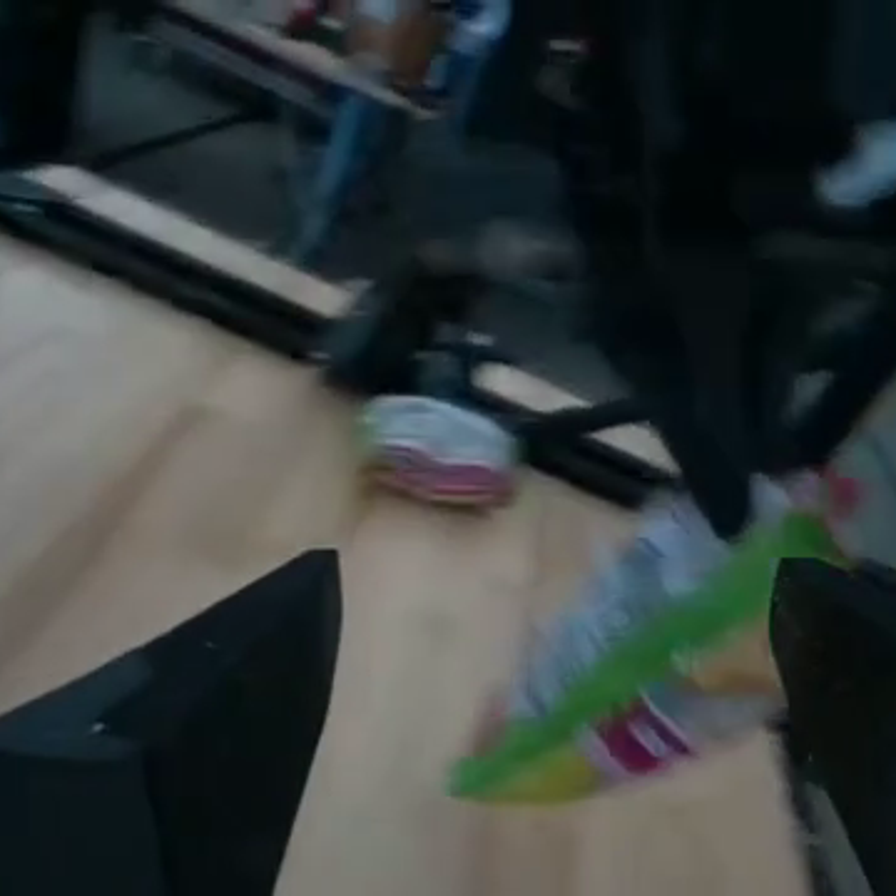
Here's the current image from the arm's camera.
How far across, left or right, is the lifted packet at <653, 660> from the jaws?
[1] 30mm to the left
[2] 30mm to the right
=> 2
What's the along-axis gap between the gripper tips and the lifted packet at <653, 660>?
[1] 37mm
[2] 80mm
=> 2
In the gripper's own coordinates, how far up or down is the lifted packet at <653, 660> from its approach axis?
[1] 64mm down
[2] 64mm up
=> 1
